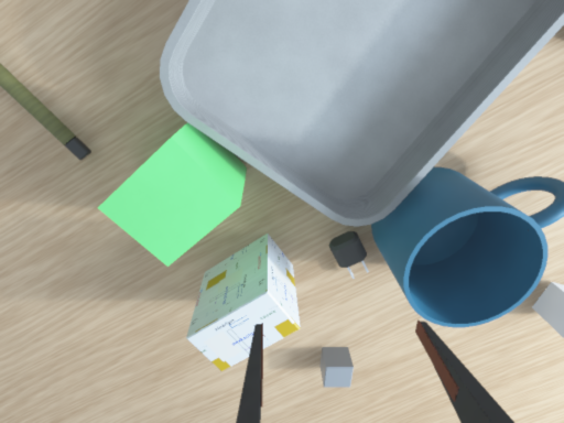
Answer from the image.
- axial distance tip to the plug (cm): 13.0
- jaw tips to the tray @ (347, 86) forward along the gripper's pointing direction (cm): 14.3
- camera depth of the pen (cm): 23.4
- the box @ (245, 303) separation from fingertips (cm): 9.5
